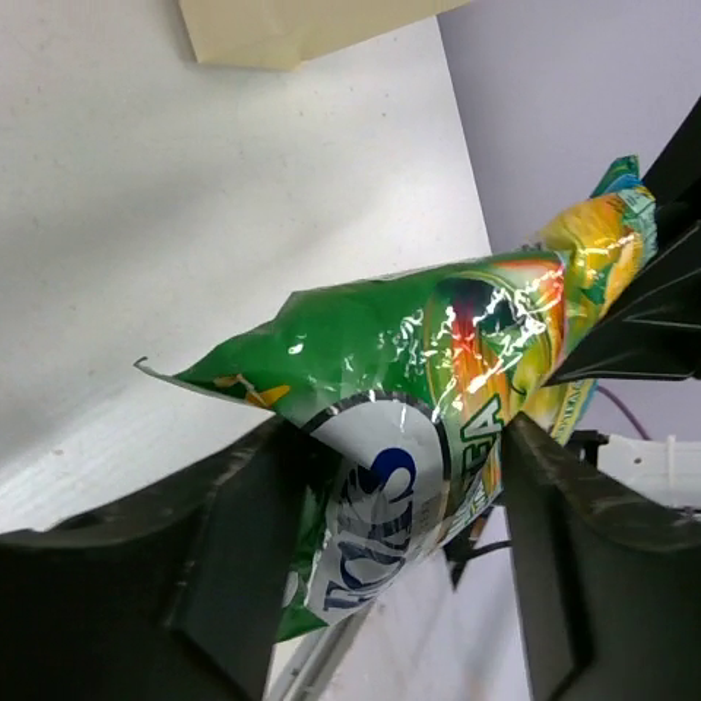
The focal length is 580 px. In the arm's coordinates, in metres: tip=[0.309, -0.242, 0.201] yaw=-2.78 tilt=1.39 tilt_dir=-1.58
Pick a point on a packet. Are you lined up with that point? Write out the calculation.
Packet: pixel (408, 371)
Going straight down, the gripper lands at: (10, 451)
Offset right in the image: about -0.030 m (measured parallel to the ground, though from here the point appears right of the landing spot)
Offset up in the image: about 0.005 m
Image right, in the arm's axes = (cos(yaw), sin(yaw)) = (cos(-2.78), sin(-2.78)) = (-0.935, -0.354)
Image up, in the arm's axes = (-sin(yaw), cos(yaw)) = (0.354, -0.935)
Move = offset right * image right + offset up * image up = -0.030 * (-0.935, -0.354) + 0.005 * (0.354, -0.935) = (0.030, 0.006) m
New position = tip + move = (0.309, -0.242) + (0.030, 0.006) = (0.339, -0.236) m
Length of the move = sqrt(0.030^2 + 0.006^2) = 0.031 m
Lined up (within 0.02 m)? 0.031 >= 0.02, so no
